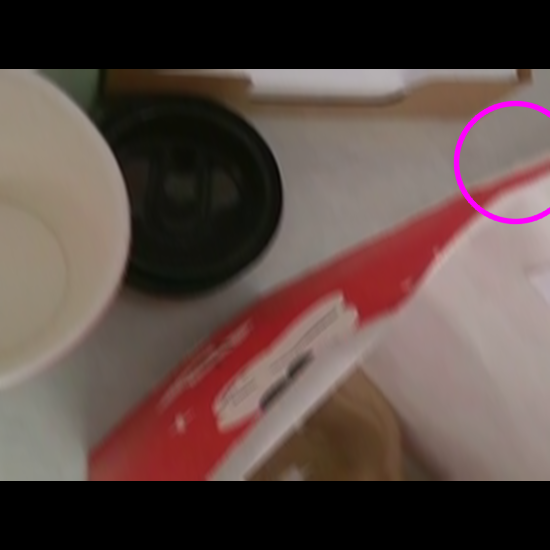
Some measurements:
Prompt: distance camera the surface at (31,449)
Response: Looks like 13.2 inches.

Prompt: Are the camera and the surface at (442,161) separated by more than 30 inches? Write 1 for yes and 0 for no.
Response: 0

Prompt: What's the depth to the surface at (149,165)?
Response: That's 13.6 inches.

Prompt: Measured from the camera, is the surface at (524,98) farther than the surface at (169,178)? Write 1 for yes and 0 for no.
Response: 1

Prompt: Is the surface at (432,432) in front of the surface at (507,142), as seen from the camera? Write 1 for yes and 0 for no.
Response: 1

